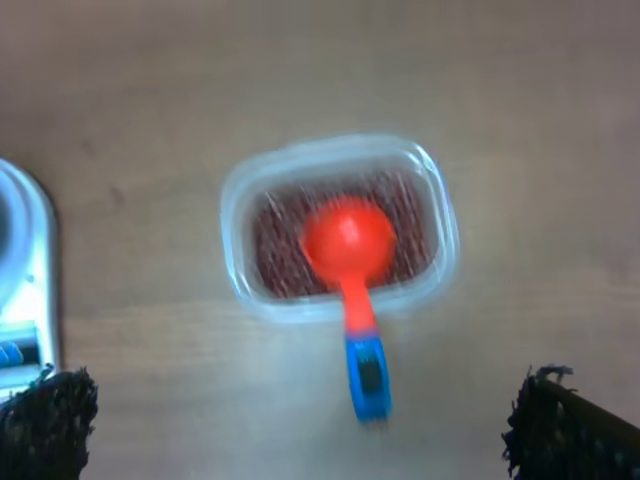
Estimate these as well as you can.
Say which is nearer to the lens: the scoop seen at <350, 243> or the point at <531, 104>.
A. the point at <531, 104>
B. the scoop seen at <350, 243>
B
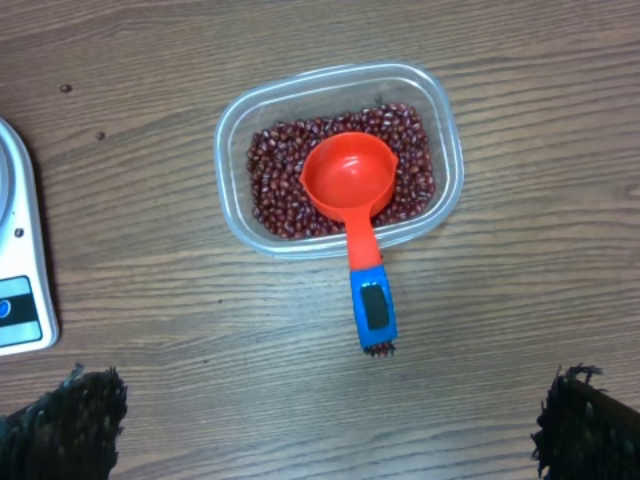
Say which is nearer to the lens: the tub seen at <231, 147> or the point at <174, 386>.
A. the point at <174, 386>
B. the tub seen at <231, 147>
B
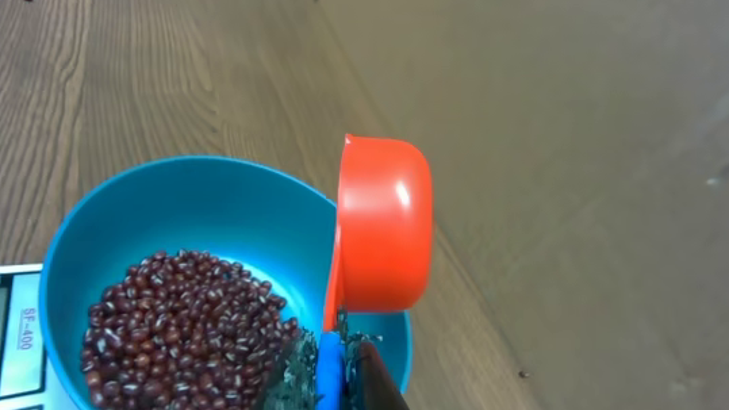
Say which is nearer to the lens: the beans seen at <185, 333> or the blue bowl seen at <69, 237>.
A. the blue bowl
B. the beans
A
